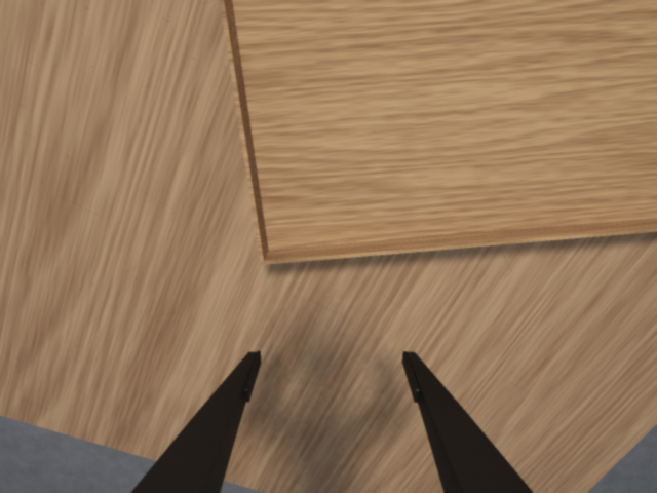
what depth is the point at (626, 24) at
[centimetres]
16.8 cm from the camera.

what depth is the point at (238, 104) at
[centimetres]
15.6 cm from the camera.

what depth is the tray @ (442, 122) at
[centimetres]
18.0 cm from the camera.

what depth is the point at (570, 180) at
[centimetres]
19.3 cm from the camera.

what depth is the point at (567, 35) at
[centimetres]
16.9 cm from the camera.

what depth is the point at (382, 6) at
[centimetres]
16.2 cm from the camera.

